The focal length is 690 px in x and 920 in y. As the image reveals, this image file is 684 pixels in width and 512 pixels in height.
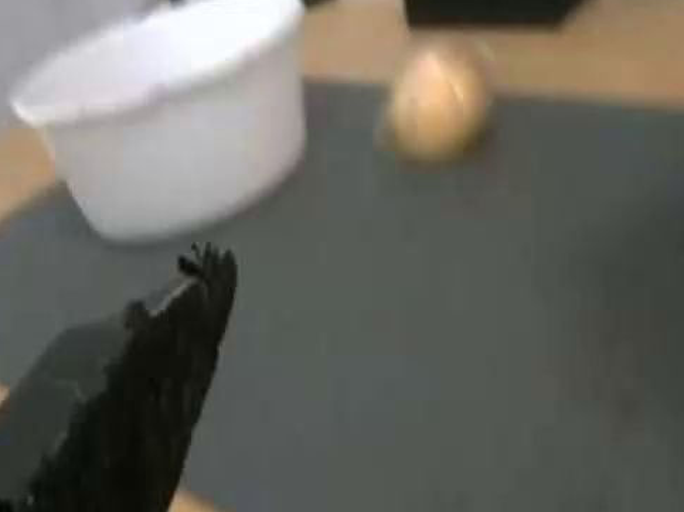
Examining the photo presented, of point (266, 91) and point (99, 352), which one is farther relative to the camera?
point (266, 91)

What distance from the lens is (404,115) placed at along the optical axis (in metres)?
0.545

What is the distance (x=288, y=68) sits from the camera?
1.866 ft

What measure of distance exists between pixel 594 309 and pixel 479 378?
0.073 m

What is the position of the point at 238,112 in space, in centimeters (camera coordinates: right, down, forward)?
(-7.4, -8.0, 53.6)

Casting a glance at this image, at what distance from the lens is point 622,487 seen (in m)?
0.280

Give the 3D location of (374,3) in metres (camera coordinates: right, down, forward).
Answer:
(0.048, -0.262, 0.967)

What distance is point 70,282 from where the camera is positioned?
58.7 cm

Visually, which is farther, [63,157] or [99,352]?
[63,157]

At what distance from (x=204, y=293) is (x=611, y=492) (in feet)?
0.732

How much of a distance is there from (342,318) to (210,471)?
0.360 feet

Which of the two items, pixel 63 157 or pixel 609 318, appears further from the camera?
pixel 63 157

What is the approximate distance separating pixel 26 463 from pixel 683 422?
0.283 metres

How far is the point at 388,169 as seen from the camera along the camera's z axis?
57.3 centimetres

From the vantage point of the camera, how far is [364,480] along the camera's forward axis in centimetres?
33.8

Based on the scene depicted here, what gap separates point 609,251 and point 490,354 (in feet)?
0.323

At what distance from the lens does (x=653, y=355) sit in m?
0.328

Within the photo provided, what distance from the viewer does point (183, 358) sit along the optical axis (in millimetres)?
112

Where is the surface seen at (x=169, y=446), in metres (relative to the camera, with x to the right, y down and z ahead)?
(-0.025, 0.021, 0.108)

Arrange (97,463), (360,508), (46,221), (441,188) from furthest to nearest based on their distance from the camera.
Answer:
(46,221) > (441,188) > (360,508) > (97,463)

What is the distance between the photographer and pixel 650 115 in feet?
1.702

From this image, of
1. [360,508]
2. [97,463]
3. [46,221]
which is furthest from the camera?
[46,221]

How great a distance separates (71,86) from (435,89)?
32.6 centimetres
